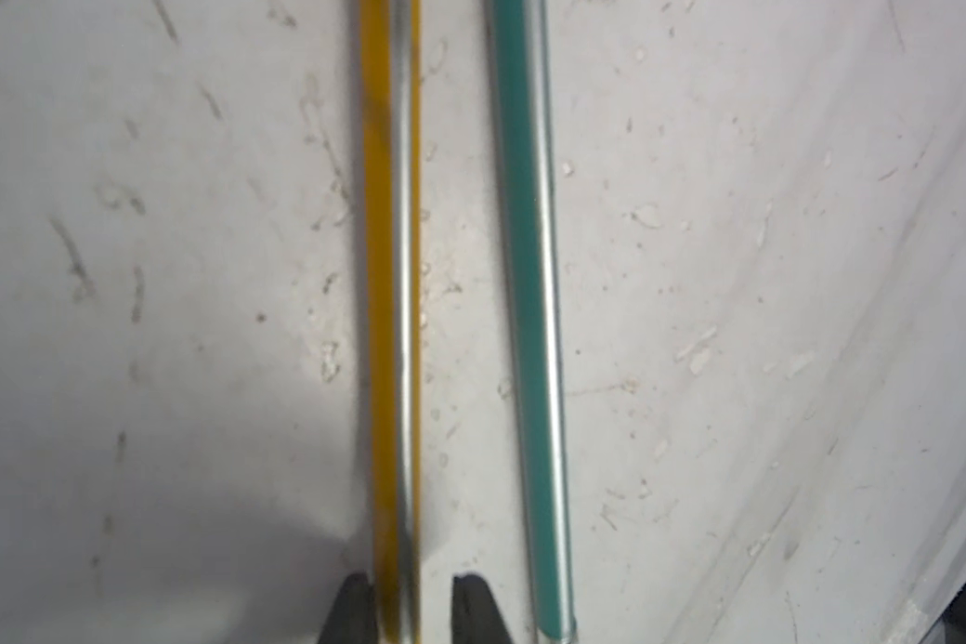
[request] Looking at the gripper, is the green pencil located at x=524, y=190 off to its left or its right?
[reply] Right!
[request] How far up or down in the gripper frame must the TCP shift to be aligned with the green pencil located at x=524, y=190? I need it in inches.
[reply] Nudge it 2.2 inches up.
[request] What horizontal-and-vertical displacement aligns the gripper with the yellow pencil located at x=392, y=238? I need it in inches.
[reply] Move 0.2 inches left and 2.1 inches up.
